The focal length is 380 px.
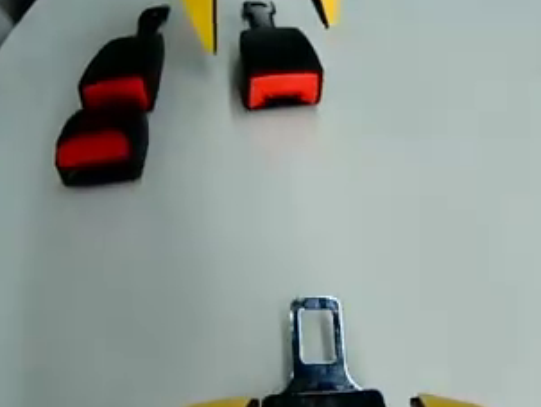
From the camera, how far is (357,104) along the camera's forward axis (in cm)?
24.7

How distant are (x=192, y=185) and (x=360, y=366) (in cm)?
12.7

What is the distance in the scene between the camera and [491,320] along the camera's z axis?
16.3 cm

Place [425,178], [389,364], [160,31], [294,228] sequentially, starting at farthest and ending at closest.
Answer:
1. [160,31]
2. [425,178]
3. [294,228]
4. [389,364]

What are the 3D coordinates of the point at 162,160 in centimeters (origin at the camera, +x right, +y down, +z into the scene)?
(-6.4, -2.6, 21.6)

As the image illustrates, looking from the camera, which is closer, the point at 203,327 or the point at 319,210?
the point at 203,327

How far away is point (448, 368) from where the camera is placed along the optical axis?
15.0cm

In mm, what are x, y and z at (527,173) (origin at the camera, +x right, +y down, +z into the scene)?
(177, -25, 220)

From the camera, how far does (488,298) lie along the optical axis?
0.169m

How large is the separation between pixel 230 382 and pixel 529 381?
0.485ft

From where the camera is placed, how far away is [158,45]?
0.807ft

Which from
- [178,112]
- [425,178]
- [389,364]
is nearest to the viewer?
[389,364]

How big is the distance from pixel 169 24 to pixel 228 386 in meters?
0.295

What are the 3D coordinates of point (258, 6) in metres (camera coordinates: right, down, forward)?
(-0.015, -0.181, 0.315)

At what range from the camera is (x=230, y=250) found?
7.25 inches

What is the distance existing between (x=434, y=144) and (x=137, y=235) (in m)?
0.188

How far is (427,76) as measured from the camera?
27.3 centimetres

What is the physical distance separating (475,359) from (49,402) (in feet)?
0.674

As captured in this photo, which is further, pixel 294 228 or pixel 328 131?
pixel 328 131

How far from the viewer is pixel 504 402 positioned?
138 mm

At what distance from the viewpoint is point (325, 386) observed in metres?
0.132

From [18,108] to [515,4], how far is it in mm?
609

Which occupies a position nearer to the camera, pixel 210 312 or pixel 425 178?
pixel 210 312
